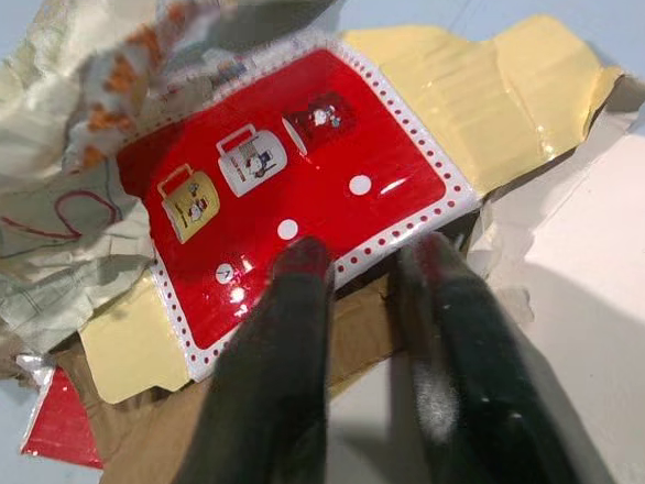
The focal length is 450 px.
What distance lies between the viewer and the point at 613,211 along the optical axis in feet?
0.346

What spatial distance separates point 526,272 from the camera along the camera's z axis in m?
0.106

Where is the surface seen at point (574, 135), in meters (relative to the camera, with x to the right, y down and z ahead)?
(0.063, -0.027, 0.110)

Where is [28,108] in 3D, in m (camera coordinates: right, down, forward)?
(-0.063, -0.029, 0.094)

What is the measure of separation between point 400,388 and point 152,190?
0.280 ft

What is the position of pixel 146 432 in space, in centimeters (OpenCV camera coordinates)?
(-4.3, 4.7, 11.0)

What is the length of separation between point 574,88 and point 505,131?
0.068 feet

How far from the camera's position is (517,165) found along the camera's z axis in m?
0.110

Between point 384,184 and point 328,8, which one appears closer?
point 384,184

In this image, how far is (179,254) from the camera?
0.121 metres

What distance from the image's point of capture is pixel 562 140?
0.360 ft

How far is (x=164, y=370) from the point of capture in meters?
0.111

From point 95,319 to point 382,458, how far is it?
0.083 m

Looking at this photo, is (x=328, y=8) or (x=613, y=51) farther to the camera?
(x=328, y=8)

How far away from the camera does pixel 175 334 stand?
0.114 metres

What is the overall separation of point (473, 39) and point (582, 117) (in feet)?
0.170

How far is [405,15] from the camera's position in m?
0.163

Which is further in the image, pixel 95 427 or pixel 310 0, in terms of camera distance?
pixel 310 0

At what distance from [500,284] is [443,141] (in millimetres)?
40

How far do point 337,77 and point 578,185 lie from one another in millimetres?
72

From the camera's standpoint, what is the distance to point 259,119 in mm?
128
